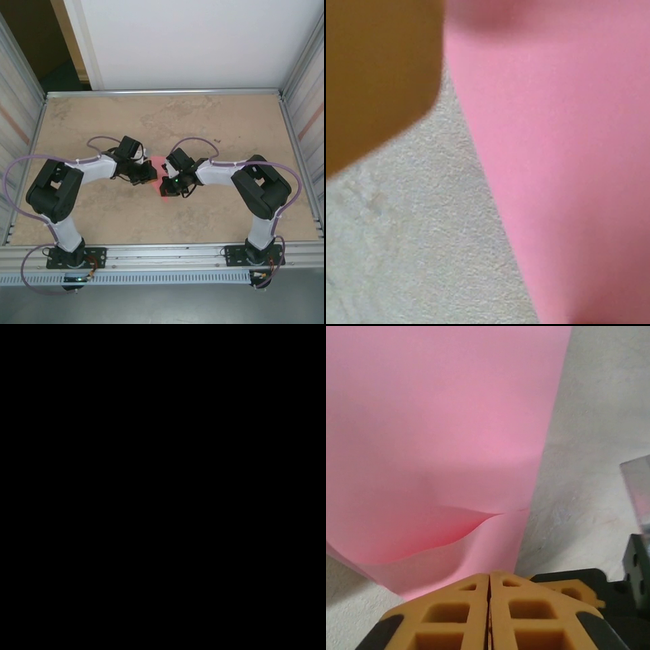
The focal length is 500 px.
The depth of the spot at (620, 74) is 70 mm.
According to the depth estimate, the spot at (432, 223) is 114 mm from the camera.
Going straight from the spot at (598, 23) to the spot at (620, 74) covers 8 mm.
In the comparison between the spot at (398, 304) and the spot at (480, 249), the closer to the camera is the spot at (480, 249).
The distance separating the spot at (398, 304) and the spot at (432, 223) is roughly 32 mm.
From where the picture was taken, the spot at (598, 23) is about 70 mm away.
